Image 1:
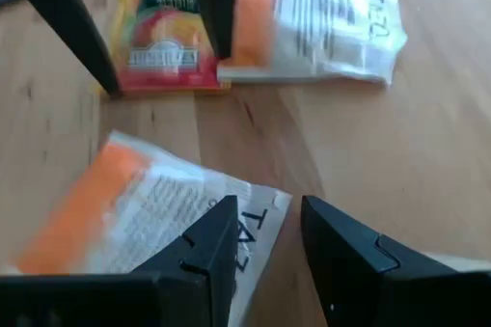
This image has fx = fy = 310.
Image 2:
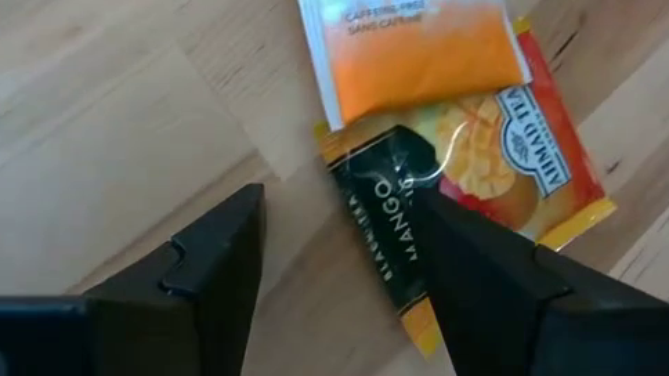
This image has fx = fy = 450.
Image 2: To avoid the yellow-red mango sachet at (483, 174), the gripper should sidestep left.
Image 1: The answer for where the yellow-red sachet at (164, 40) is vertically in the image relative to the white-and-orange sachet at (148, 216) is up.
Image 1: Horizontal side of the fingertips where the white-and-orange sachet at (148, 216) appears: left
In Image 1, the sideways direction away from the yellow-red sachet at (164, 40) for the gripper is right.
